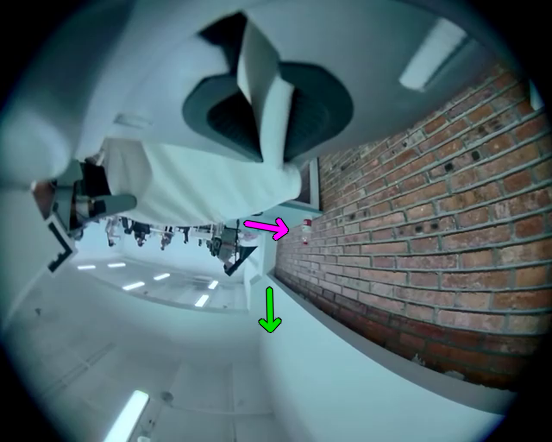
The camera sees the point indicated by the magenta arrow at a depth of 1.74 m.
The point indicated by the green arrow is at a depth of 1.34 m.
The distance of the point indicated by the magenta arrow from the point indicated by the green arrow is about 1.27 m.
